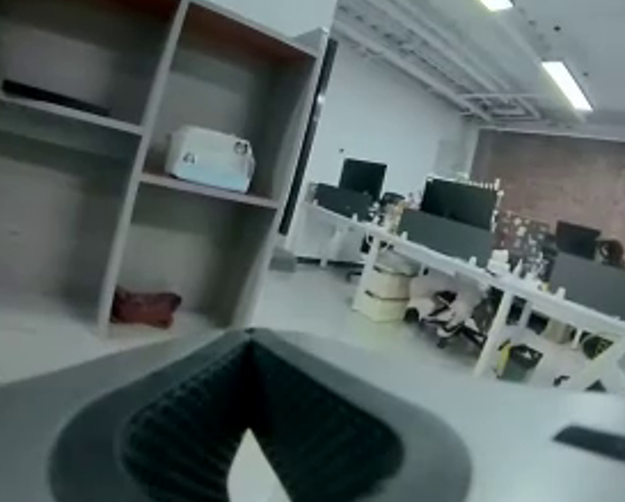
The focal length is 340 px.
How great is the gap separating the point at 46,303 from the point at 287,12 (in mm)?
702

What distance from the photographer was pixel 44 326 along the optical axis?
0.429 m

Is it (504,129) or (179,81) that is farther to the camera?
(504,129)

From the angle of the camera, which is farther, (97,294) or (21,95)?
(97,294)

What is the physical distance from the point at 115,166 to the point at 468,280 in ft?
9.221

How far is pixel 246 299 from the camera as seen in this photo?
0.634 meters

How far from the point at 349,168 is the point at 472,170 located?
9.193ft

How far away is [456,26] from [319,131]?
1759mm

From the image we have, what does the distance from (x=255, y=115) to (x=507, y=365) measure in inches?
96.28

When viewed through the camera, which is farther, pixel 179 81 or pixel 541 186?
pixel 541 186

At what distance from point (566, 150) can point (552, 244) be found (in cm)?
137.0

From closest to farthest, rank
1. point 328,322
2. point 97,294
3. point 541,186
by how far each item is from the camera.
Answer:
point 97,294, point 328,322, point 541,186

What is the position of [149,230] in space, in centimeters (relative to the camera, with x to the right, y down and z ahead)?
(-28.6, -2.8, 57.2)

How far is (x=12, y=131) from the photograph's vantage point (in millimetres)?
385

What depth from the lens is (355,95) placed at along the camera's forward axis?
145.03 inches

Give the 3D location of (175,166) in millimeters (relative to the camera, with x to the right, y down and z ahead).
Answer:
(-206, -124, 480)

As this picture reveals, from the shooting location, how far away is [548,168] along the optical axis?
441.1 cm

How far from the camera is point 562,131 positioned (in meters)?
4.167

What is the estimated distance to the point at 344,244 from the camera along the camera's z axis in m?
4.264

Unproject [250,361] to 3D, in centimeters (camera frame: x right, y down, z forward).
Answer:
(-1.9, 3.5, 11.0)

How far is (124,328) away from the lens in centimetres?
52.1

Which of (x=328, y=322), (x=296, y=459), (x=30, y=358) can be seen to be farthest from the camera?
(x=328, y=322)

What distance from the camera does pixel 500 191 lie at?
2.266m
